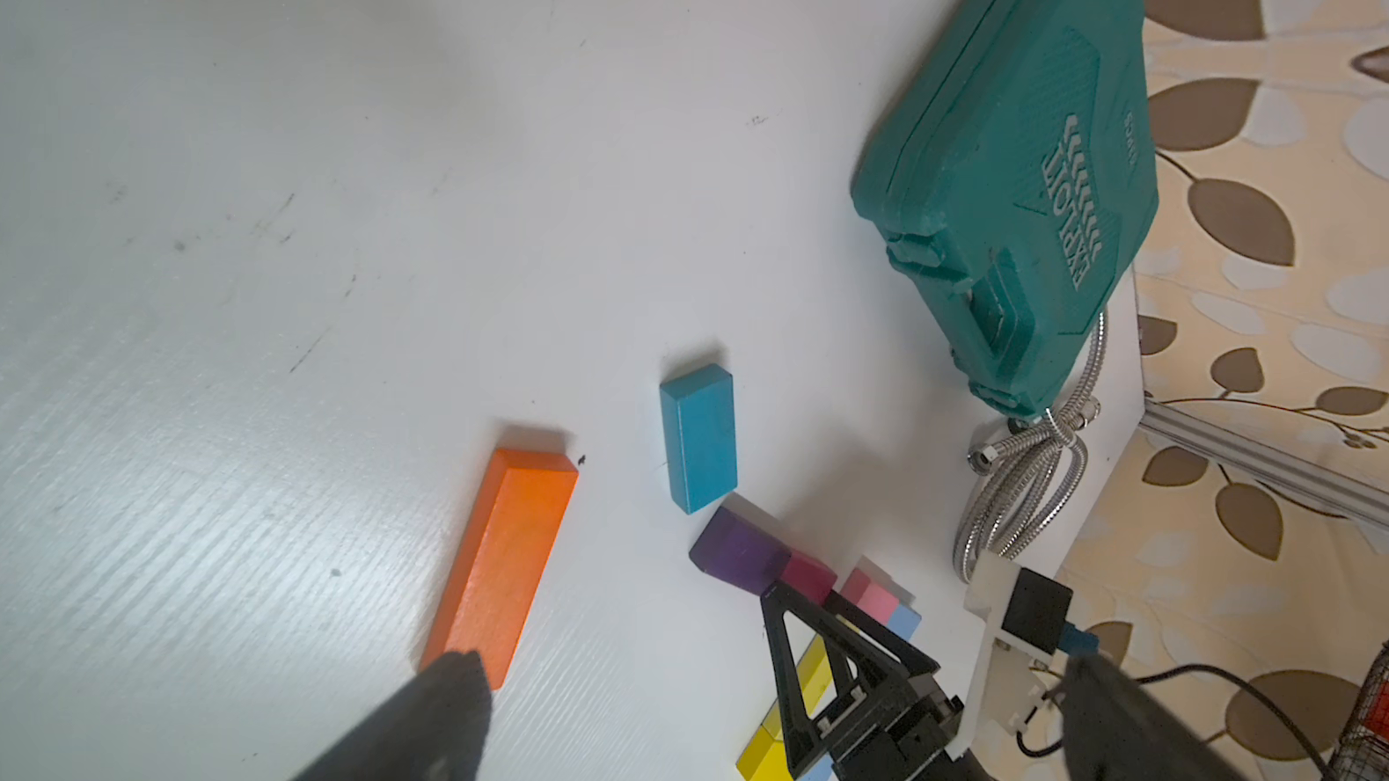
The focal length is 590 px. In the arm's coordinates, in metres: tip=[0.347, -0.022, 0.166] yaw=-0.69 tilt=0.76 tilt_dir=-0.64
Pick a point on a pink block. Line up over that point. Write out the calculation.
Pink block: pixel (807, 573)
Spot straight below the gripper: (457, 365)
Gap right in the picture ≈ 0.148 m
Gap up in the picture ≈ -0.170 m
Picture right, in the arm's axes = (cos(yaw), sin(yaw)) = (cos(-0.69), sin(-0.69)) = (0.771, -0.637)
Picture up, in the arm's axes = (-sin(yaw), cos(yaw)) = (0.637, 0.771)
Move = gap right × picture right + gap up × picture up = 0.148 × (0.771, -0.637) + (-0.170) × (0.637, 0.771) = (0.006, -0.225) m
Goal = tip + move = (0.347, -0.022) + (0.006, -0.225) = (0.353, -0.247) m
Length of the move = √(0.006² + (-0.225)²) = 0.225 m
Already lined up (within 0.02 m)? 0.225 ≥ 0.02, so no
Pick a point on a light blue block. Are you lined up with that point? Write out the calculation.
Light blue block: pixel (697, 397)
Spot straight below the gripper: (457, 365)
Gap right in the picture ≈ 0.083 m
Gap up in the picture ≈ -0.038 m
Picture right, in the arm's axes = (cos(yaw), sin(yaw)) = (cos(-0.69), sin(-0.69)) = (0.771, -0.637)
Picture up, in the arm's axes = (-sin(yaw), cos(yaw)) = (0.637, 0.771)
Move = gap right × picture right + gap up × picture up = 0.083 × (0.771, -0.637) + (-0.038) × (0.637, 0.771) = (0.040, -0.082) m
Goal = tip + move = (0.347, -0.022) + (0.040, -0.082) = (0.387, -0.104) m
Length of the move = √(0.040² + (-0.082)²) = 0.091 m
Lined up (within 0.02 m)? 0.091 ≥ 0.02, so no
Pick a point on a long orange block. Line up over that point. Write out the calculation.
Long orange block: pixel (526, 489)
Spot straight below the gripper: (457, 365)
Gap right in the picture ≈ 0.010 m
Gap up in the picture ≈ -0.046 m
Picture right, in the arm's axes = (cos(yaw), sin(yaw)) = (cos(-0.69), sin(-0.69)) = (0.771, -0.637)
Picture up, in the arm's axes = (-sin(yaw), cos(yaw)) = (0.637, 0.771)
Move = gap right × picture right + gap up × picture up = 0.010 × (0.771, -0.637) + (-0.046) × (0.637, 0.771) = (-0.022, -0.042) m
Goal = tip + move = (0.347, -0.022) + (-0.022, -0.042) = (0.325, -0.064) m
Length of the move = √((-0.022)² + (-0.042)²) = 0.047 m
Already lined up (within 0.02 m)? 0.047 ≥ 0.02, so no
